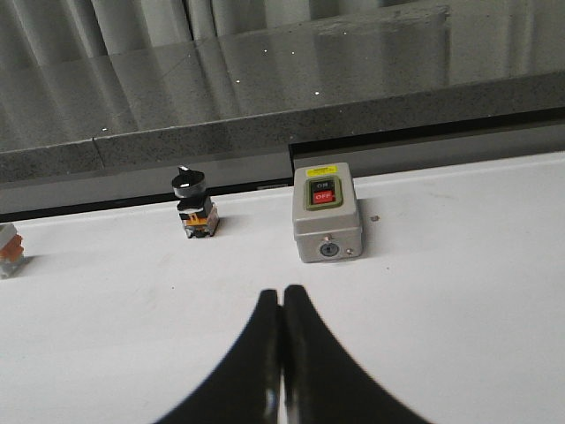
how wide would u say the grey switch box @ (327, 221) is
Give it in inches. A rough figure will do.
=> 2 inches.
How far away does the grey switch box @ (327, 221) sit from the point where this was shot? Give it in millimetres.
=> 368 millimetres.
